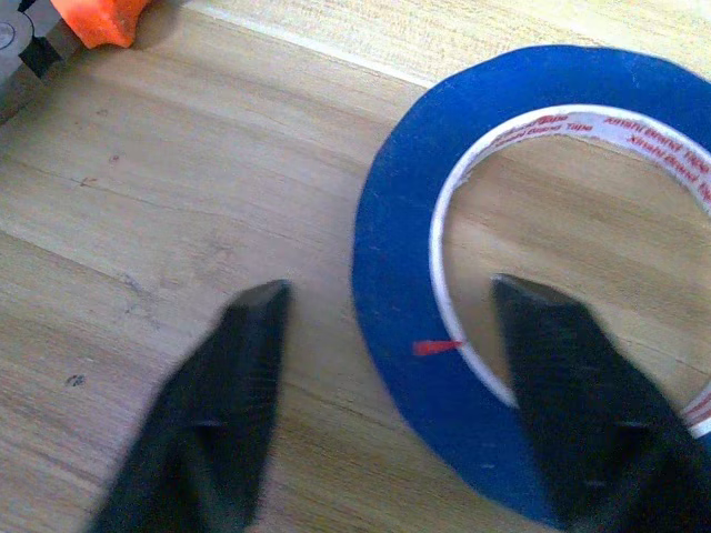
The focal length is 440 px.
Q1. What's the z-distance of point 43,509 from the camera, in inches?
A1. About 3.6 in

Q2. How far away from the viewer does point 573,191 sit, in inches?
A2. About 4.7 in

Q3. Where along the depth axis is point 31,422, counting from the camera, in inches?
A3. About 3.8 in

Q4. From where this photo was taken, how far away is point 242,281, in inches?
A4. About 4.3 in

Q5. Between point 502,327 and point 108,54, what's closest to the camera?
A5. Point 502,327

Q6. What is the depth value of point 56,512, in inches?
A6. About 3.6 in

